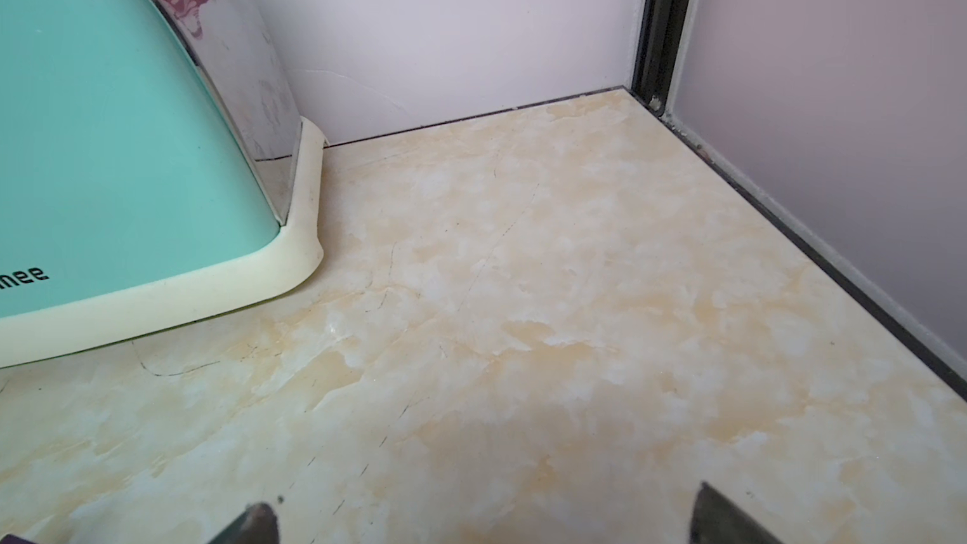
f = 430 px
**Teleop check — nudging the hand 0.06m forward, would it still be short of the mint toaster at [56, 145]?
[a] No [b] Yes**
[b]

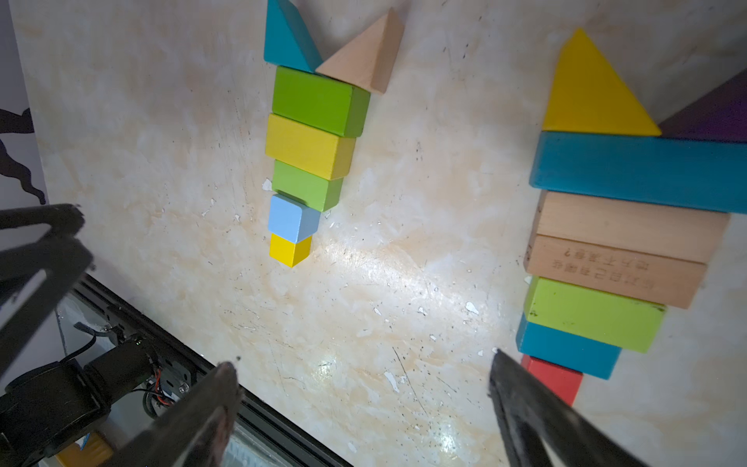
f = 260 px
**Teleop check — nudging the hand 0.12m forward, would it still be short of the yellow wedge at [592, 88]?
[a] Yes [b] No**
[b]

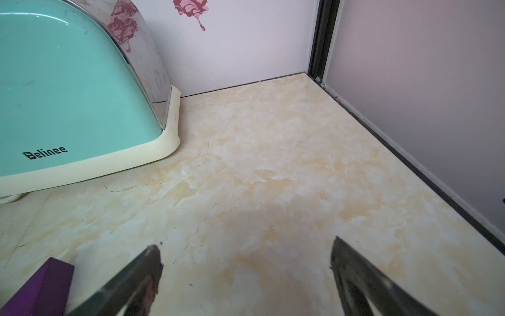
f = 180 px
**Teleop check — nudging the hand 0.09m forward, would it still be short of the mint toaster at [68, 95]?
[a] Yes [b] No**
[a]

